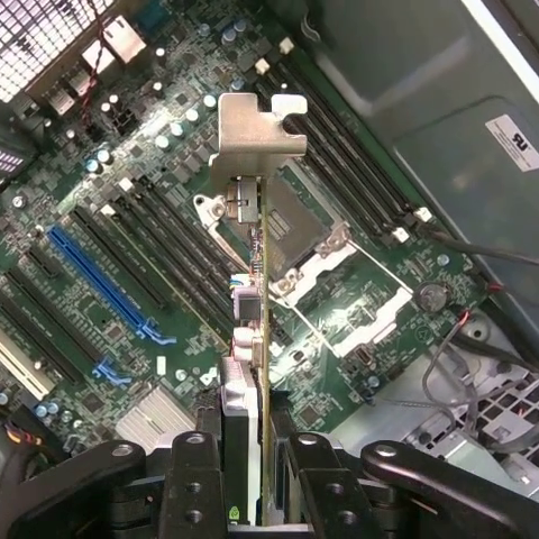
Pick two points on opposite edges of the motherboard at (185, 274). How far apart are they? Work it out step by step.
Physical span ≈ 30.4 cm
Endpoints: (37, 416), (353, 114)
Apparent span = √((353 − 37)² + (416 − 114)²) = 437 px
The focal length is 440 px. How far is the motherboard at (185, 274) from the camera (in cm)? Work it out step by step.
Distance from the camera = focal length × physical span ÷ apparent span = 440 × 30.4 ÷ 437 = 30.6 cm
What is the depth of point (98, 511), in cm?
9.6
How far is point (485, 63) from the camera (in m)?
0.181
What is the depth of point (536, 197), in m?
0.215
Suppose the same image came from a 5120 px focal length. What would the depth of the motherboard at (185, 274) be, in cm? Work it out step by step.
Distance from the camera = focal length × physical span ÷ apparent span = 5120 × 30.4 ÷ 437 = 356.2 cm
